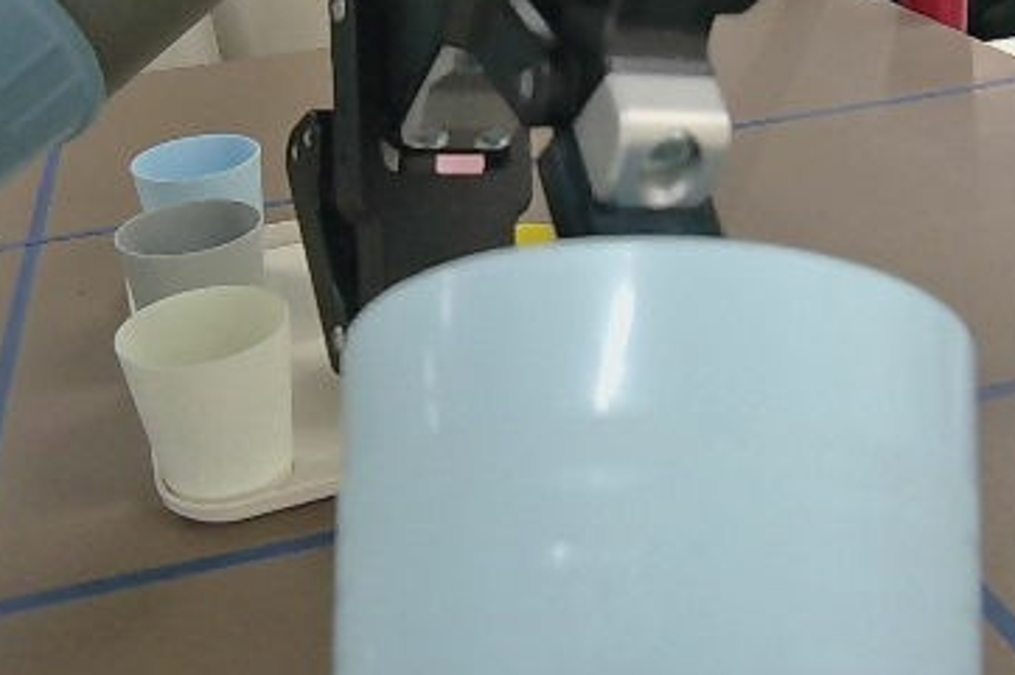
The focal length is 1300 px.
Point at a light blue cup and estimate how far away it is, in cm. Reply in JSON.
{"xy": [660, 505], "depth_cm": 12.7}
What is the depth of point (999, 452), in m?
0.587
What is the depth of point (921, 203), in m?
0.840
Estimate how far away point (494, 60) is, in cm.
19.8
